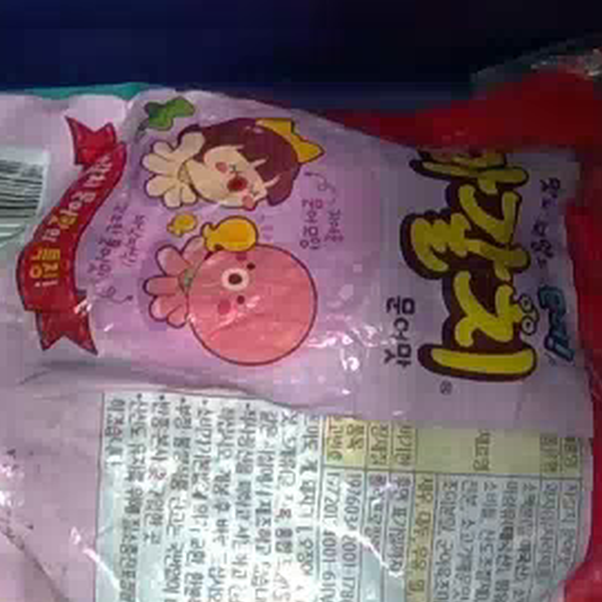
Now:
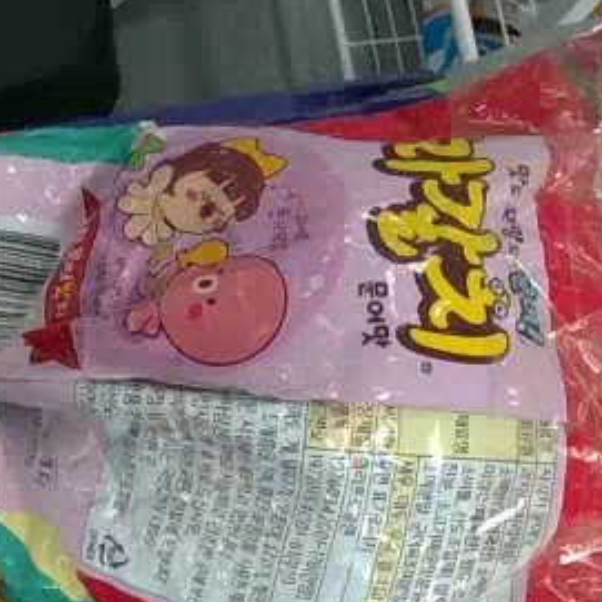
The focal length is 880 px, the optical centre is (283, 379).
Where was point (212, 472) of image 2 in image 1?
moved
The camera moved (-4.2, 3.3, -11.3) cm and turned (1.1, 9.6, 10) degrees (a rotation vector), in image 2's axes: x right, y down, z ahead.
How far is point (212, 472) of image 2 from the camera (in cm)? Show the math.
Same point in image 1: it moved, so can't triangulate
Estimated depth ≈ 16.4 cm
